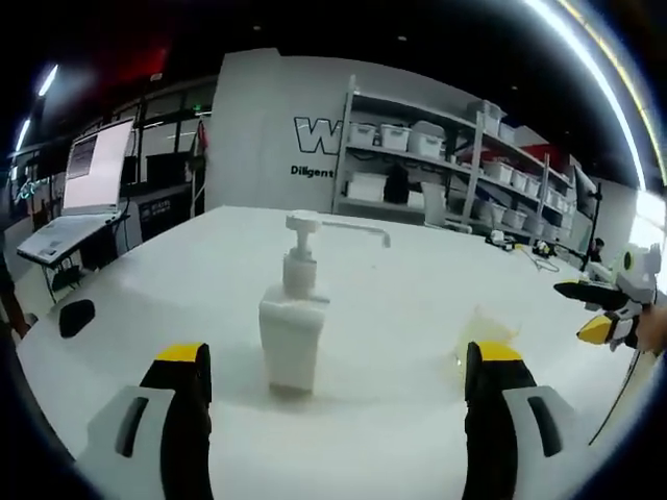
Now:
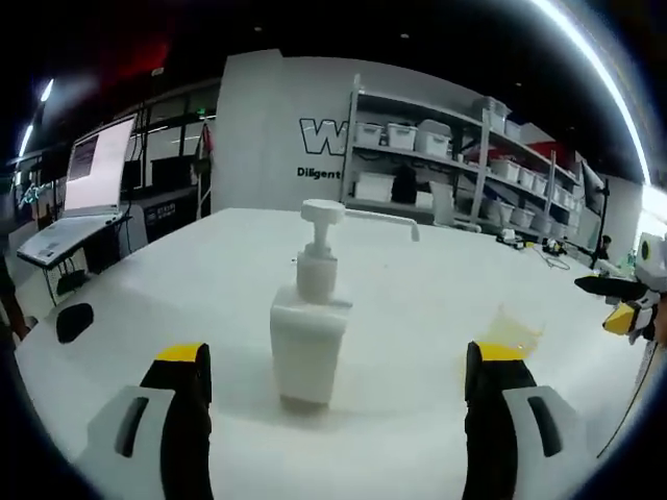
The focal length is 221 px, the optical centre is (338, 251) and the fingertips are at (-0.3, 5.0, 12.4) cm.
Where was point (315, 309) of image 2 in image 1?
[298, 305]
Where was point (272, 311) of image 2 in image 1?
[261, 307]
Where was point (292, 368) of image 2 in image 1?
[280, 358]
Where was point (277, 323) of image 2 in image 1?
[265, 317]
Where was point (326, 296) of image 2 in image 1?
[307, 293]
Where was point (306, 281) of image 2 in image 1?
[291, 281]
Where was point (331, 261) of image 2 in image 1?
[312, 264]
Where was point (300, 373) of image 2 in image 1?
[286, 361]
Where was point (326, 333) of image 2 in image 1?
[308, 326]
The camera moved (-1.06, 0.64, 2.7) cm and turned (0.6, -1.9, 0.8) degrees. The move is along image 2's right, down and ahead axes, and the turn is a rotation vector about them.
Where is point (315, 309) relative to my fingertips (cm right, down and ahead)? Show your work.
In image 1: (298, 305)
Lens distortion: small
Corrected for the turn = (298, 305) rotated by (-0.6, 1.9, -0.8) degrees = (306, 308)
Parallax in x = 306 − 315 = -9 px, too small to triangulate
Depth by eye ≈ 16.0 cm
Right of the camera ≈ -1.7 cm
Down from the camera ≈ 4.4 cm
From the fingertips = (right, down, depth) − fingertips = (-1.7, 4.4, 16.0) − (-0.3, 5.0, 12.4) = (-1.4, -0.6, 3.6) cm
Would the fingertips close on that exact spot? no
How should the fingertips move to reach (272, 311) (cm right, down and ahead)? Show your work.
In image 1: (261, 307)
Lens distortion: small
Corrected for the turn = (261, 307) rotated by (-0.6, 1.9, -0.8) degrees = (270, 310)
Parallax in x = 270 − 272 = -2 px, too small to triangulate
Depth by eye ≈ 15.8 cm
Right of the camera ≈ -5.0 cm
Down from the camera ≈ 4.6 cm
From the fingertips = (right, down, depth) − fingertips = (-5.0, 4.6, 15.8) − (-0.3, 5.0, 12.4) = (-4.7, -0.4, 3.4) cm
Would the fingertips close on that exact spot? no
